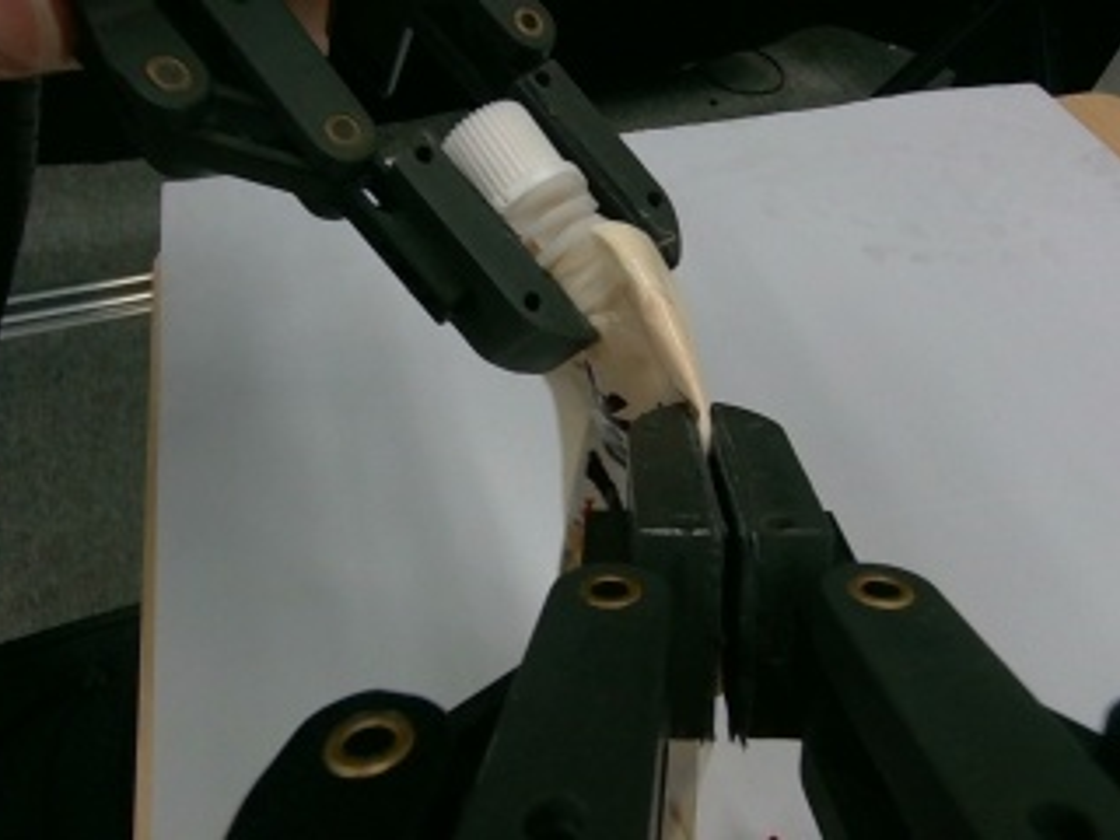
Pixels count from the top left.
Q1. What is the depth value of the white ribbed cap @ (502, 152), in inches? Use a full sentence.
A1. The white ribbed cap @ (502, 152) sits 4.8 in from the camera.

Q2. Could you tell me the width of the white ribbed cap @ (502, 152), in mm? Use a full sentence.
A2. For the white ribbed cap @ (502, 152), the width is 14 mm.

